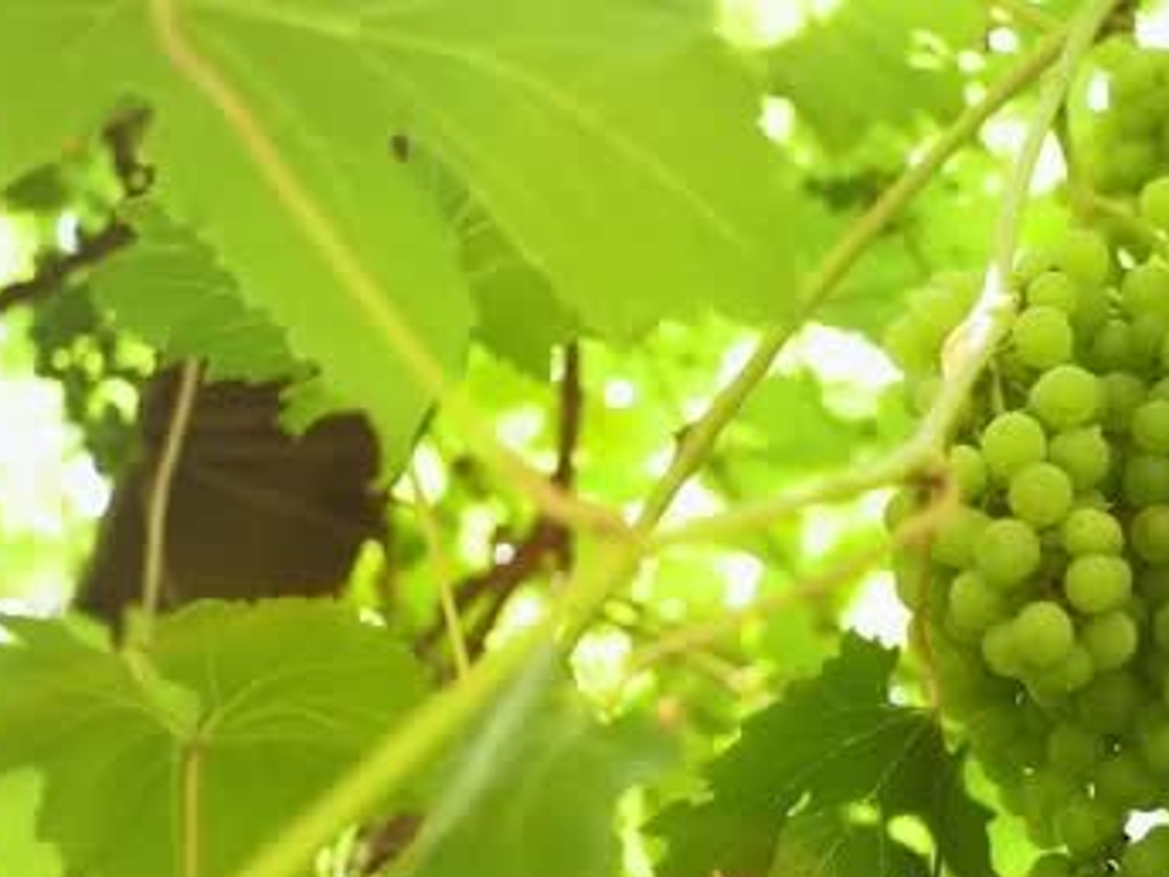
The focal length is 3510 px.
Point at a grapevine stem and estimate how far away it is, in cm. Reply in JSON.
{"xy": [830, 280], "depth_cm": 81.0}
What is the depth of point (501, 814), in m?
0.59
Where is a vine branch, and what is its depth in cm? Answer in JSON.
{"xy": [42, 280], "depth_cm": 128.7}
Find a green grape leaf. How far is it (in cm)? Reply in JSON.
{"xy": [171, 705], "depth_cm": 87.2}
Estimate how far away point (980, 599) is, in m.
0.77
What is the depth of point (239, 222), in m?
0.73
